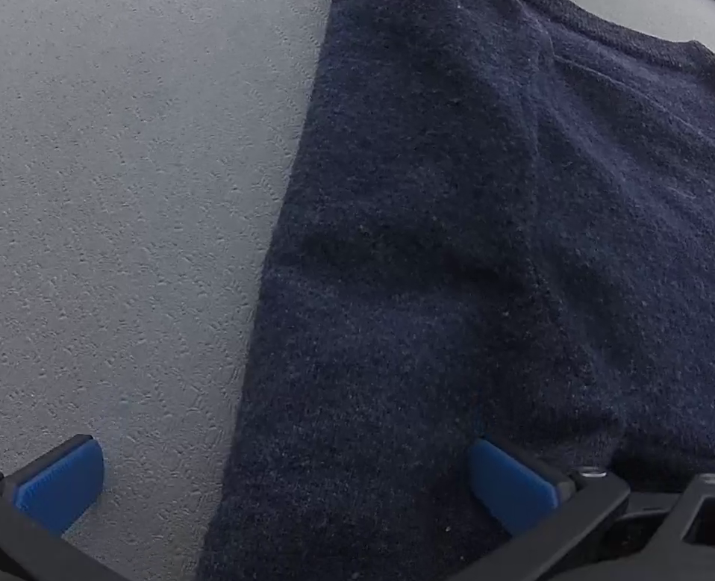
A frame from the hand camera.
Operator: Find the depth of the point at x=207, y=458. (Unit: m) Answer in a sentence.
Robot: Looking through the camera, the point at x=207, y=458 is about 0.134 m away.
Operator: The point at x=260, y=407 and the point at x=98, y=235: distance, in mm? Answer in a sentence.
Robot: The Euclidean distance from the point at x=260, y=407 to the point at x=98, y=235 measures 69 mm.
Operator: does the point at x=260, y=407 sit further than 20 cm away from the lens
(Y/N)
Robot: N
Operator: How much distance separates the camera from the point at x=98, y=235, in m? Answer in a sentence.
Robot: Measured from the camera, the point at x=98, y=235 is 0.149 m away.
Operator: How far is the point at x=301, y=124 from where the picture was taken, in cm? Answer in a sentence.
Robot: In this image, the depth of the point at x=301, y=124 is roughly 18.1 cm.
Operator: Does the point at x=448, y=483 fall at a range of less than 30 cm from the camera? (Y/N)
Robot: Y
